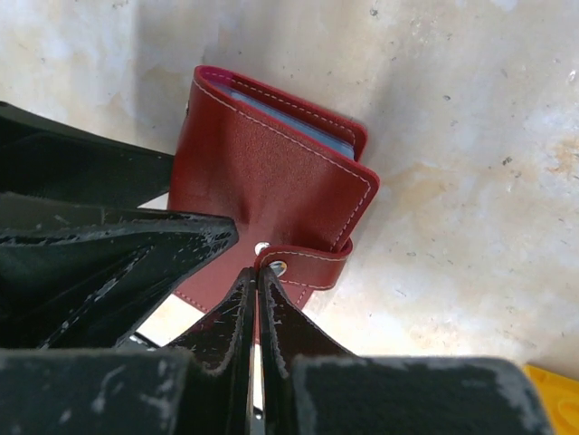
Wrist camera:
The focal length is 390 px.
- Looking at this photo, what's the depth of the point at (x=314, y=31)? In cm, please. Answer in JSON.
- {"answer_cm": 14}
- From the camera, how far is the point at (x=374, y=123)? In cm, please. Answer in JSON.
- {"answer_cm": 14}
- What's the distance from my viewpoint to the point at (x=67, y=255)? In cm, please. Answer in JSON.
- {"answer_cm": 11}
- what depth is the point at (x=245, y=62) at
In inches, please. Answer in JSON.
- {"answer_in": 6}
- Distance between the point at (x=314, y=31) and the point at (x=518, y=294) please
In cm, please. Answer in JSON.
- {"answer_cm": 12}
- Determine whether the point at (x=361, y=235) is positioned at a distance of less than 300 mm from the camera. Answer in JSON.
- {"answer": true}
